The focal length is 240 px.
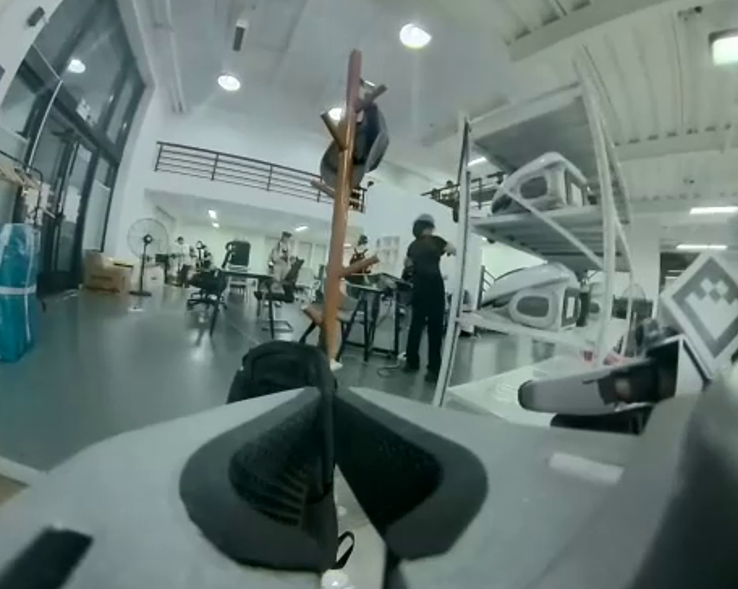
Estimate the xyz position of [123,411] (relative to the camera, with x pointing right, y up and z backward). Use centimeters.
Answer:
(-129.9, -70.2, -87.7)

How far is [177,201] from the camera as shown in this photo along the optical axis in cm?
447.2

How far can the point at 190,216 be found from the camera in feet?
15.614

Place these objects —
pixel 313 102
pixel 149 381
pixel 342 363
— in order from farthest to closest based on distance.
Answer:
pixel 313 102, pixel 342 363, pixel 149 381

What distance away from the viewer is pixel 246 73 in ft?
12.246

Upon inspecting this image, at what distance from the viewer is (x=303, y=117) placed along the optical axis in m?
5.512

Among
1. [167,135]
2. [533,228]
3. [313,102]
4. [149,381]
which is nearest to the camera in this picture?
[533,228]

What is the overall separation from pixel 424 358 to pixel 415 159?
717.4 cm

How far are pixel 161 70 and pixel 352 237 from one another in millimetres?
6267

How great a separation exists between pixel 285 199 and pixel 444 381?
6077 mm

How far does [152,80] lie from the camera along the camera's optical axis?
255.1 centimetres

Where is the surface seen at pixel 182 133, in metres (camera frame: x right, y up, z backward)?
(-4.409, 3.896, -4.049)

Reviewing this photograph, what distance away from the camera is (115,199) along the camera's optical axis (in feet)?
9.523

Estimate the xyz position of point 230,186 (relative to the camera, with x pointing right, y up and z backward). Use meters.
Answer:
(-3.340, 2.638, -4.985)

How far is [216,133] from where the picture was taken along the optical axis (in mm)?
4512

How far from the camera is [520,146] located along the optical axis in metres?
1.025

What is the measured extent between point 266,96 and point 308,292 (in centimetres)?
516.7

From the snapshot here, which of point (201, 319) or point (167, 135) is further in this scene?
point (167, 135)

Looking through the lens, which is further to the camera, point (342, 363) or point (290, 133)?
point (290, 133)

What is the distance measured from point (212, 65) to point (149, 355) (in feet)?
18.682

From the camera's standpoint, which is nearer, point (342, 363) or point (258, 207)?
point (342, 363)

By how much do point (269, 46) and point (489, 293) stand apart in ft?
19.431

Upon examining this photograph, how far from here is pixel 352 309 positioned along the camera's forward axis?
227.0 cm
